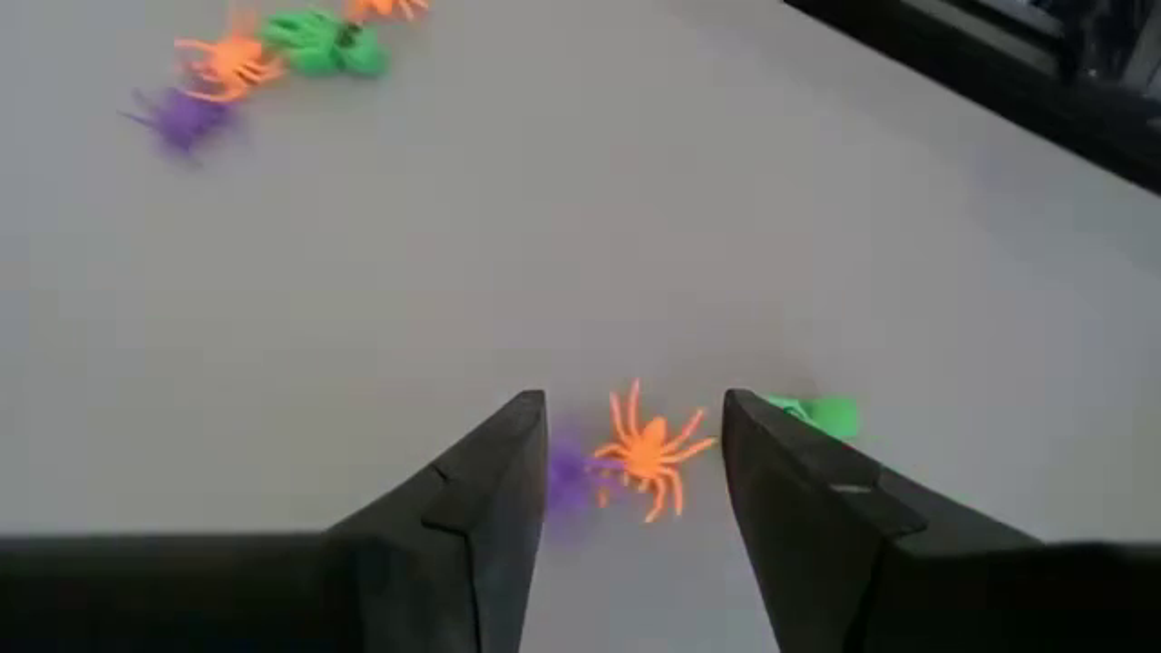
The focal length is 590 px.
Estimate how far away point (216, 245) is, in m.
0.17
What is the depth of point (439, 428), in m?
0.16
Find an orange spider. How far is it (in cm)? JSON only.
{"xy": [643, 450], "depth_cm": 15.6}
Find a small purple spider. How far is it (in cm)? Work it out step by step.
Position in the image: (187, 118)
Endpoints: (165, 143), (189, 96)
Span in the image = sqrt((189 - 165)^2 + (143 - 96)^2) = 53 px
Real span: about 1.6 cm
Distance = focal length * real span / span in the image = 590 * 1.6 / 53 = 17.8 cm
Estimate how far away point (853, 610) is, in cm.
6.6
